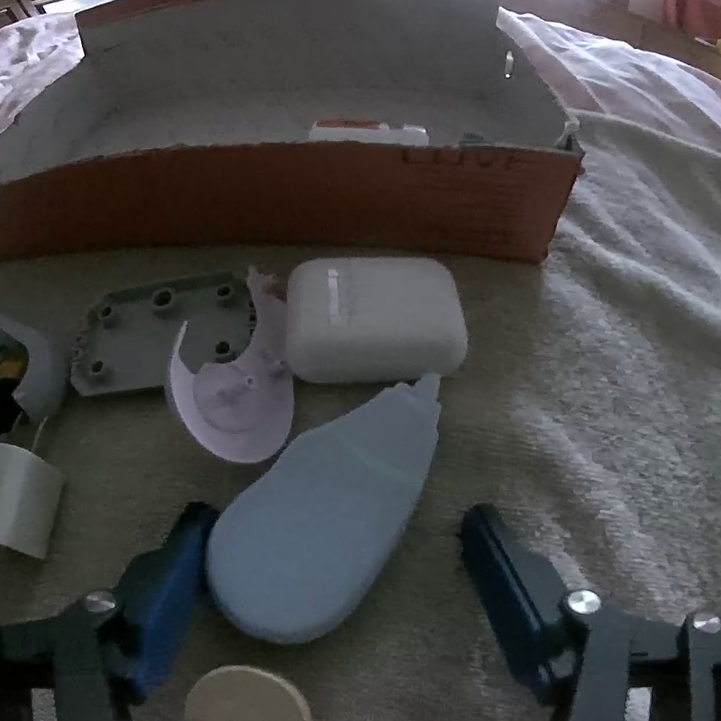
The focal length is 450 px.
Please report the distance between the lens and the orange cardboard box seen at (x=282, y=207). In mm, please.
152 millimeters.

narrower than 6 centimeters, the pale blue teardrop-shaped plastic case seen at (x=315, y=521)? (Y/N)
Y.

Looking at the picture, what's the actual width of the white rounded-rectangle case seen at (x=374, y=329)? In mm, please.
52 millimeters.

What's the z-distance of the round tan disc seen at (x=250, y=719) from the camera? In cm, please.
8.4 centimeters.

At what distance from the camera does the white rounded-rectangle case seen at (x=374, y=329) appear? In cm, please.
12.7 centimeters.

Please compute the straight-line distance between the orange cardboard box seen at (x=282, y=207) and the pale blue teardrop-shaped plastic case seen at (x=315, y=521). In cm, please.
10.9 centimeters.

